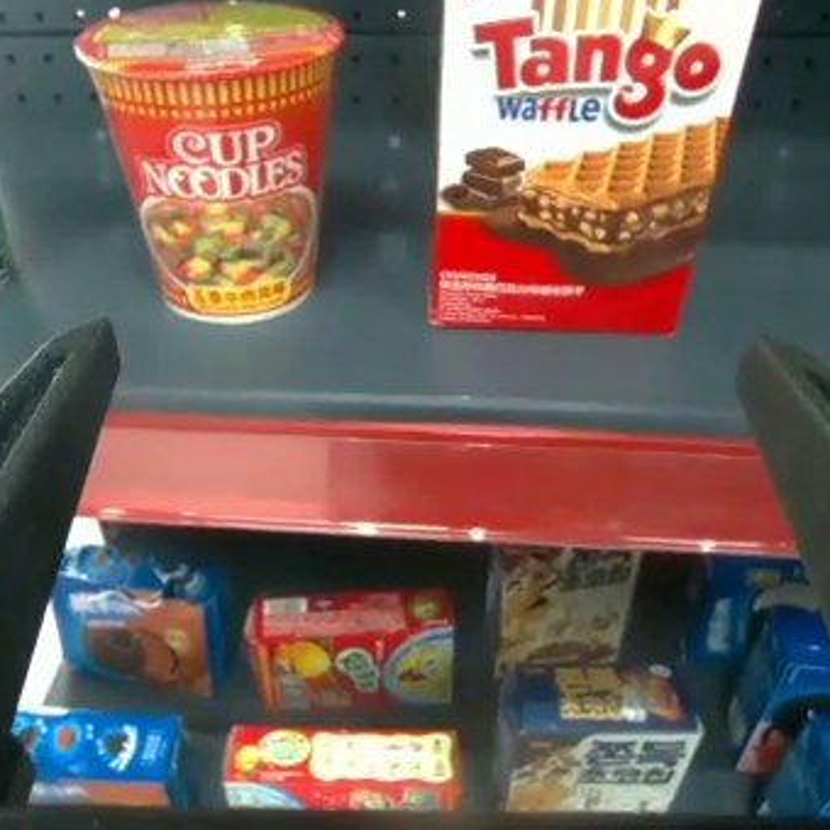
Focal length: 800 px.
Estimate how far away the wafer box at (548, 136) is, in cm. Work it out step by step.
Physical span ~ 9.5 cm
Endpoints: (440, 132), (723, 144)
Span in pixels = sqrt((723 - 440)**2 + (144 - 132)**2) = 283 px
Depth = focal length * physical span / span in pixels = 800 * 9.5 / 283 = 26.9 cm
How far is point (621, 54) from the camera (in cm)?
25.2
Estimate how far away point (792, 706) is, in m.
0.529
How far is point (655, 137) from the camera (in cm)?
26.7
